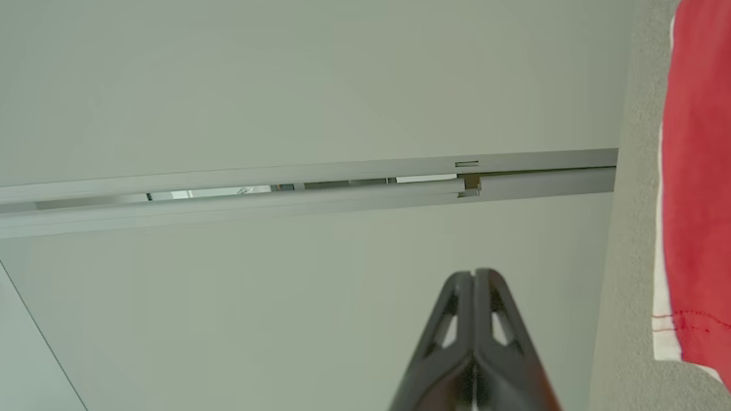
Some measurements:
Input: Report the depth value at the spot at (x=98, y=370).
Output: Around 34.3 in
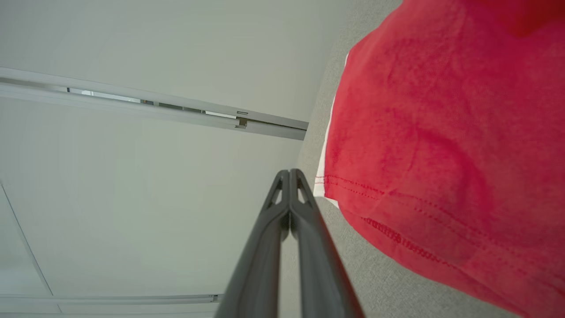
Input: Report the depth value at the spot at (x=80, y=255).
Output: Around 32.2 in
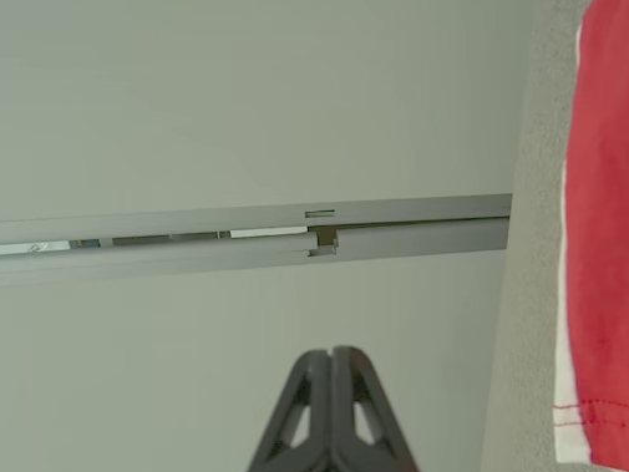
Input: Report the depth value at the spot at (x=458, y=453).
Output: Around 34.1 in
